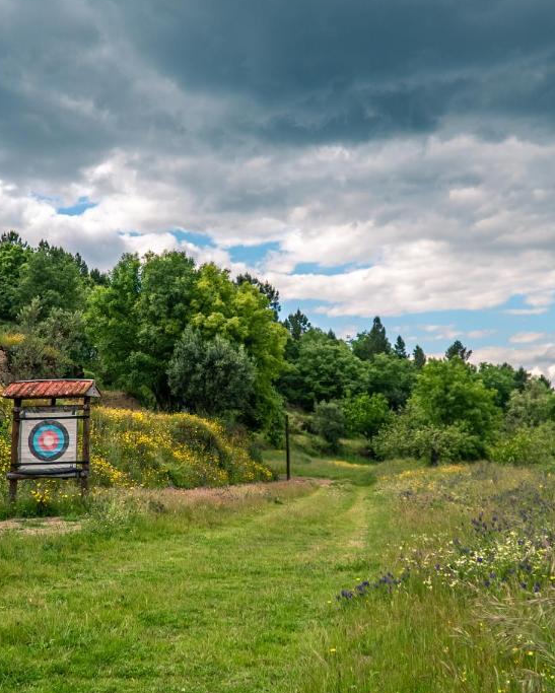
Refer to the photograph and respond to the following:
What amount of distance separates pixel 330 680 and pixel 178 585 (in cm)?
449

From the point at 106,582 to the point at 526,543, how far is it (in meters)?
5.93

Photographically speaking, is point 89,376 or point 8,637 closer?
point 8,637

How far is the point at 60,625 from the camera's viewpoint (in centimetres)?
654

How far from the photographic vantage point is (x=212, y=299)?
44.4 metres

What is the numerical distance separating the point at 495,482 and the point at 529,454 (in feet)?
82.5

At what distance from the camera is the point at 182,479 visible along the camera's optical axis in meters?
23.4

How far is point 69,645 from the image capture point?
608 centimetres

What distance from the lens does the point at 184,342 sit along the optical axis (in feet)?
129

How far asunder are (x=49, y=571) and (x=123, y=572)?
45.4 inches

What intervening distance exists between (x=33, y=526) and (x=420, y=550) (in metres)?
8.24

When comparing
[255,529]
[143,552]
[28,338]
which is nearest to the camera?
[143,552]

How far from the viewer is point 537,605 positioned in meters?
5.26

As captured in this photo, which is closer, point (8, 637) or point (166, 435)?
point (8, 637)

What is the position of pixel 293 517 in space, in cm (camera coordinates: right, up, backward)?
(47, -516, -1765)

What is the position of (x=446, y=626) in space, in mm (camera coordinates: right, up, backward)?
(1595, -2651, -5655)

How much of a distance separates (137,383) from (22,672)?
127ft

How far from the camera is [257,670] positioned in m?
5.66

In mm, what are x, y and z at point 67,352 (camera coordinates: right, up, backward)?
(-15686, -467, -42635)

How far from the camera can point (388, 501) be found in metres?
23.4

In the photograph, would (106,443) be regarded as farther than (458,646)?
Yes

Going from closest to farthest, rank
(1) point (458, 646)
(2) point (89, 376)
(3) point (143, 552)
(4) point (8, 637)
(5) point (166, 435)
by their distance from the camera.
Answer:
(1) point (458, 646)
(4) point (8, 637)
(3) point (143, 552)
(5) point (166, 435)
(2) point (89, 376)

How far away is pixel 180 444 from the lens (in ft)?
89.6
